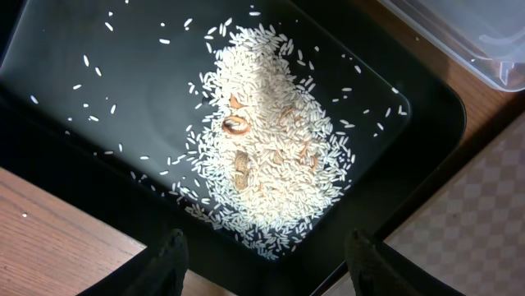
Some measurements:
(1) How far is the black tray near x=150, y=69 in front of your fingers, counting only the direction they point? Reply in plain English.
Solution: Only counting the approach direction, the black tray near x=150, y=69 is forward of the fingertip plane by 11.0cm.
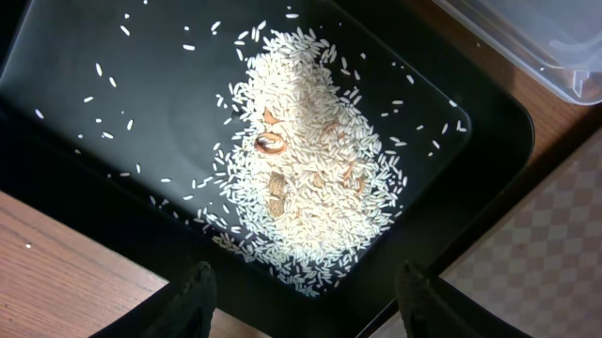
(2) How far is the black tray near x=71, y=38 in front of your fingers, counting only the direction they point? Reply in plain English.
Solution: Only counting the approach direction, the black tray near x=71, y=38 is forward of the fingertip plane by 11.2cm.
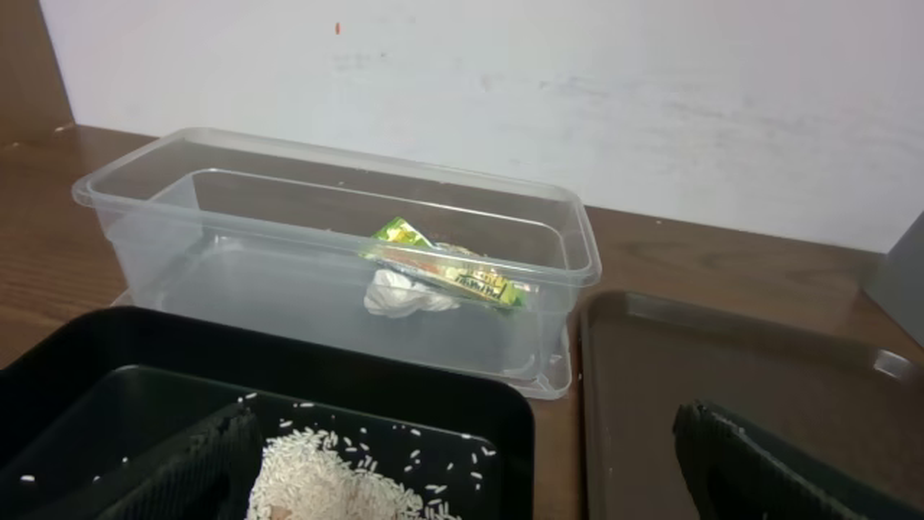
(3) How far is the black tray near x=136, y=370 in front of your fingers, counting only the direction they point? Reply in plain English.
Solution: Only counting the approach direction, the black tray near x=136, y=370 is forward of the fingertip plane by 16.0cm.
